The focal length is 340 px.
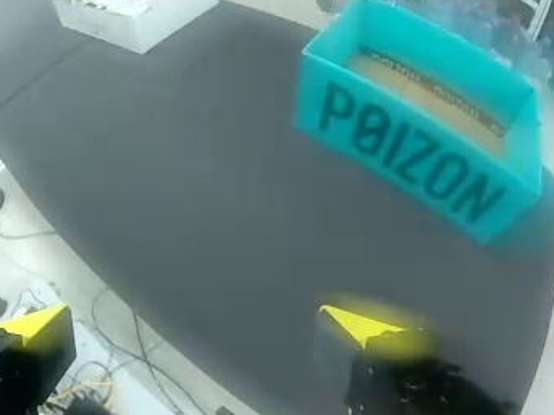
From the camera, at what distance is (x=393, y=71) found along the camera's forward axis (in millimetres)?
667

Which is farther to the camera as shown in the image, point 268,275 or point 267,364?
point 268,275

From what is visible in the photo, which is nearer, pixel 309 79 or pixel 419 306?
pixel 419 306

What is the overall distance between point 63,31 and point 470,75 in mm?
1031

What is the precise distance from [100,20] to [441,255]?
0.86m

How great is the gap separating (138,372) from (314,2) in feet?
8.59

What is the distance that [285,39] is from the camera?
28.27 inches

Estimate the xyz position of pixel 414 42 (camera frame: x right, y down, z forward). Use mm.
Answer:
(299, -322, 601)

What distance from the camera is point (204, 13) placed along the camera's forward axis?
761mm

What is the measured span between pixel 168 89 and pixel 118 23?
22.8 cm

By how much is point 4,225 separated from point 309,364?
1.53 m

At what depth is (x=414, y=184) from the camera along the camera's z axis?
0.52 metres

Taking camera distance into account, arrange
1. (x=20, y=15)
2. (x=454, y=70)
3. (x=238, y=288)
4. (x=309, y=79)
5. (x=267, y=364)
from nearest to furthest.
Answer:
1. (x=267, y=364)
2. (x=238, y=288)
3. (x=309, y=79)
4. (x=454, y=70)
5. (x=20, y=15)

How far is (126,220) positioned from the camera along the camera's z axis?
0.48 meters

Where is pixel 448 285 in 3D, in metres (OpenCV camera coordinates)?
(0.269, 0.118, 0.468)

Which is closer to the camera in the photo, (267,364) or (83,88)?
(267,364)

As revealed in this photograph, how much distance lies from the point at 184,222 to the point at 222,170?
105mm

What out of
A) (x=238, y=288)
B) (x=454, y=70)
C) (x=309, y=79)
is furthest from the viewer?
(x=454, y=70)

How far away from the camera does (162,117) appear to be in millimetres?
579

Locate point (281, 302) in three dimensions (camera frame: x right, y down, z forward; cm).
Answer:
(1.0, 12.6, 44.2)

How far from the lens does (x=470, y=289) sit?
18.35 inches

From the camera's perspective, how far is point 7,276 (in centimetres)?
109.9

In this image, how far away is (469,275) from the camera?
477mm
